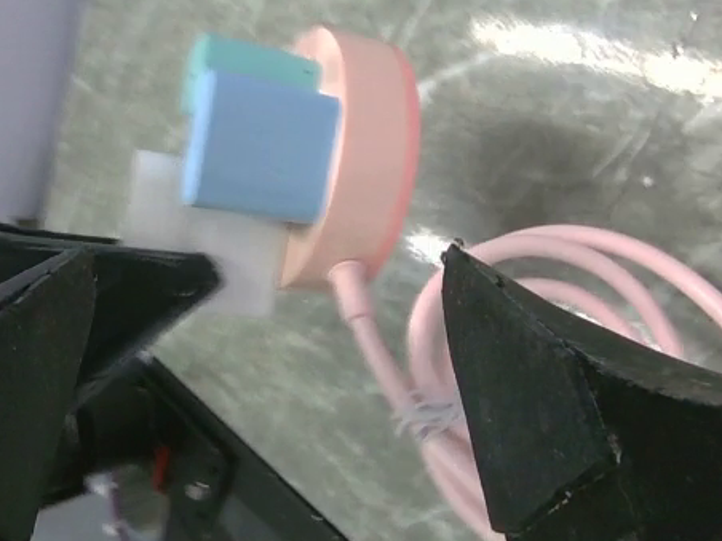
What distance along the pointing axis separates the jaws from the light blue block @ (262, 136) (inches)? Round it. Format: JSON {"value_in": 2}
